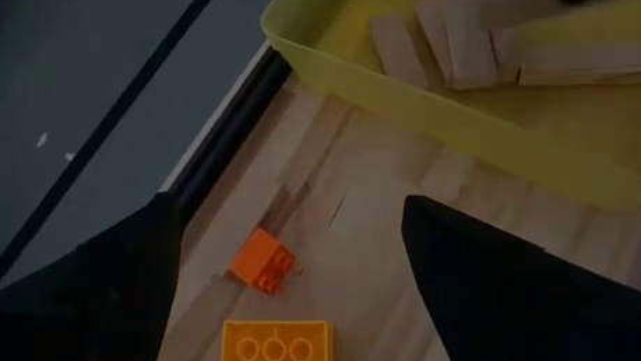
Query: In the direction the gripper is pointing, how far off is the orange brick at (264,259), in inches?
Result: It's 5.5 in.
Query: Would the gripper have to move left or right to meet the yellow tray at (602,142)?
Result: Right, that's it.
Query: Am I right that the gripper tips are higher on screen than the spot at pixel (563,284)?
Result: Yes.
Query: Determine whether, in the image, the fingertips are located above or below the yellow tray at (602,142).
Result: In the image, the fingertips are below the yellow tray at (602,142).
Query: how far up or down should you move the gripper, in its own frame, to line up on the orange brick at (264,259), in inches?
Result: It's 4.3 in down in the gripper's frame.
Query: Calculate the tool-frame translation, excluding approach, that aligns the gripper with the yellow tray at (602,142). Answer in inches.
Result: The gripper should go 7.7 in right and 1.5 in down.
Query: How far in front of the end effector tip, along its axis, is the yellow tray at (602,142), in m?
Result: Roughly 0.157 m.
